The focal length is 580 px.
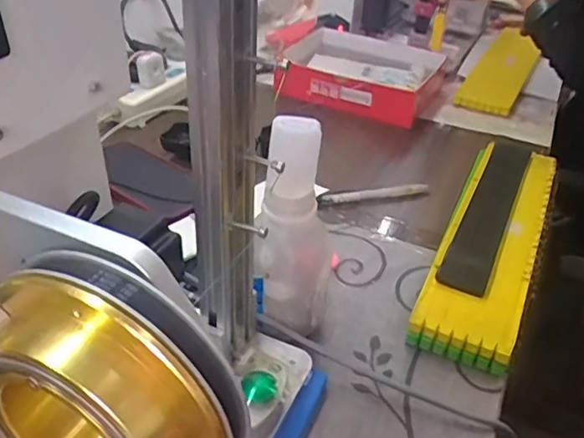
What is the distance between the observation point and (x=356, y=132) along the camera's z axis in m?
0.75

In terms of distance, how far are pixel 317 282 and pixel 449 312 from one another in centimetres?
11.1

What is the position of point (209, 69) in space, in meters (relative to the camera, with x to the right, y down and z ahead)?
(-0.041, -0.074, 0.285)

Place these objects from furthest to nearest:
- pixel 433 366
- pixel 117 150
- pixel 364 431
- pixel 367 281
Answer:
pixel 117 150 > pixel 367 281 > pixel 433 366 > pixel 364 431

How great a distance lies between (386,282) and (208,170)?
0.835 feet

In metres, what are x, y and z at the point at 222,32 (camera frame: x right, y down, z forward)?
(-0.033, -0.089, 0.274)

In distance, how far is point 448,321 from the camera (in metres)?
0.45

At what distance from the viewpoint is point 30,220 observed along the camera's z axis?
9.10 inches

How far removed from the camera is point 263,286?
0.42 m

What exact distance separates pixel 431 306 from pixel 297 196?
14.9cm

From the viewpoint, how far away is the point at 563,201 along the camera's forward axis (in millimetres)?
754

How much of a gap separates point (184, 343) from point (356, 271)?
1.103 feet

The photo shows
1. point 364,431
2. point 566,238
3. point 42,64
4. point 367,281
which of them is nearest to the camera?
point 42,64

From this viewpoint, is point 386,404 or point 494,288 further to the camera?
point 494,288

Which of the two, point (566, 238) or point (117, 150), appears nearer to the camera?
point (117, 150)

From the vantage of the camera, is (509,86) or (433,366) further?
(509,86)

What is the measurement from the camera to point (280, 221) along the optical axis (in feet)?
1.34

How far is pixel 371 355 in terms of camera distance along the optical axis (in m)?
0.46

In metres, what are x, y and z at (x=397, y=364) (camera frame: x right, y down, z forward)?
(0.081, 0.113, 0.446)

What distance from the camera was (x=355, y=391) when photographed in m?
0.42

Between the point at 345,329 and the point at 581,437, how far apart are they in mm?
575

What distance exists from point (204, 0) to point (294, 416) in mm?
268

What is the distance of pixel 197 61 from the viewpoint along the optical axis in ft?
0.93
